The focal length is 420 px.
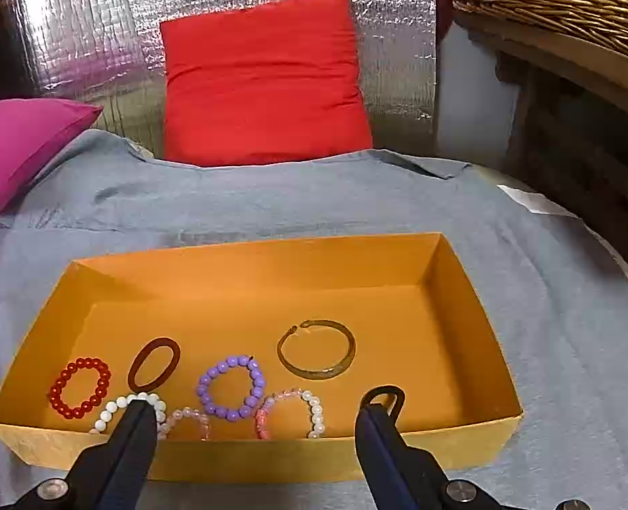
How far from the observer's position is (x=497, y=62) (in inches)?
34.39

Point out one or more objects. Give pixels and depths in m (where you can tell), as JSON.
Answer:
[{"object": "orange cardboard tray", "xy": [239, 269], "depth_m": 0.385}, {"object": "red bead bracelet", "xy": [79, 388]}, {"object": "white bead bracelet", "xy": [123, 409]}, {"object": "gold bangle", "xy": [317, 348]}, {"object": "brown ring", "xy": [154, 354]}, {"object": "purple bead bracelet", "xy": [232, 388]}]

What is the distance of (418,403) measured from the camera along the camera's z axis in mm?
296

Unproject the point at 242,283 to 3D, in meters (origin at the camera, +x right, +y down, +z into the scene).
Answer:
(-0.068, 0.027, 0.394)

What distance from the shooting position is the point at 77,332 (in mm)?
360

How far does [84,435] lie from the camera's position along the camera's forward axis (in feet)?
0.69

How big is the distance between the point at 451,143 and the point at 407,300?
2.496 ft

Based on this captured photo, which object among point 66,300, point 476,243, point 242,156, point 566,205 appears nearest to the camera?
point 66,300

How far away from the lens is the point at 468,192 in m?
0.57

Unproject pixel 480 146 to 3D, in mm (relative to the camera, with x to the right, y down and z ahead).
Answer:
(445, -291, 1022)

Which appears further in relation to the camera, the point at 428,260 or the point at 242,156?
the point at 242,156

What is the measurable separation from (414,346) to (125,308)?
0.932 ft

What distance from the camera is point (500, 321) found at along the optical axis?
363 millimetres

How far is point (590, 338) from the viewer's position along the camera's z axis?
1.120 feet

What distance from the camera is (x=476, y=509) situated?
6.7 centimetres

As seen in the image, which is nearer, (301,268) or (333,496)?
(333,496)

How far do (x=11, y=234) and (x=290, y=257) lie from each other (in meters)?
0.45

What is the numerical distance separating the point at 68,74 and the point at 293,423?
98.6 cm
